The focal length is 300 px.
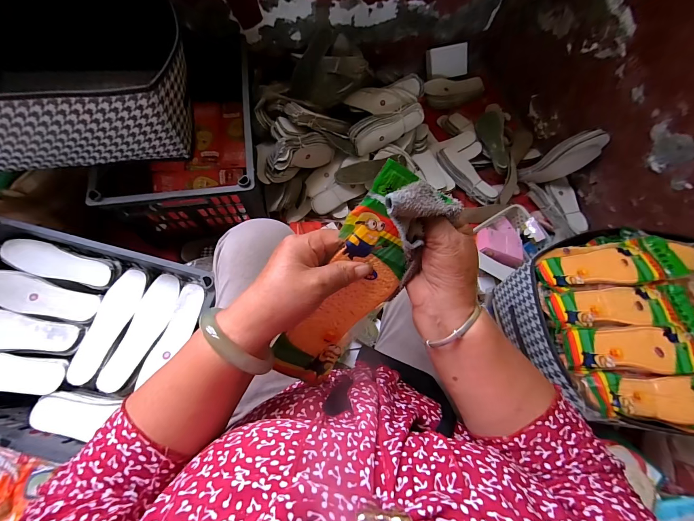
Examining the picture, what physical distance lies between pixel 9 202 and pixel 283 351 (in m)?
0.731

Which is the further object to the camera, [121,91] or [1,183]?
[1,183]

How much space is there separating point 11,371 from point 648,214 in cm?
150.0

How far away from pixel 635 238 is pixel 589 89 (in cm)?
56.5

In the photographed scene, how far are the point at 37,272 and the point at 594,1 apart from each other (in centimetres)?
150.2

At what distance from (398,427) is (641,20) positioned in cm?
111.1

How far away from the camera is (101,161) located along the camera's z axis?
0.623 m

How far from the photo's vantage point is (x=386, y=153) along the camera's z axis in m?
0.942

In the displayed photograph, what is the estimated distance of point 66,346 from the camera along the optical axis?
57.8cm

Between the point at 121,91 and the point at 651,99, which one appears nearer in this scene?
the point at 121,91

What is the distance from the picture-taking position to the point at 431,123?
1110 mm

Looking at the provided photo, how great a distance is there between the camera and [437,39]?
1.120 metres

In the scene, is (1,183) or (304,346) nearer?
(304,346)

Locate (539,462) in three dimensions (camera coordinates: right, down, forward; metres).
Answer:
(0.163, 0.171, 0.256)

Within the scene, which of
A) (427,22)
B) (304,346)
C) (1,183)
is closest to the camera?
(304,346)

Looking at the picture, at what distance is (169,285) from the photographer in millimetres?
614

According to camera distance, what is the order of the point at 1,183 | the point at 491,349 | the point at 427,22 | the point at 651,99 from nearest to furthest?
the point at 491,349 → the point at 1,183 → the point at 651,99 → the point at 427,22

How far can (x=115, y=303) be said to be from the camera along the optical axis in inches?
23.95

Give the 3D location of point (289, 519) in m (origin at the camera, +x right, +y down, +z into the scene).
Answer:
(-0.031, 0.139, 0.162)

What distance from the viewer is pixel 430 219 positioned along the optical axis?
258mm

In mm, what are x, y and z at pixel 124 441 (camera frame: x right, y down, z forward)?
(-174, 142, 237)

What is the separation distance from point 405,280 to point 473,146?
0.916 meters

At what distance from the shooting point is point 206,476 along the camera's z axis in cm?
20.7
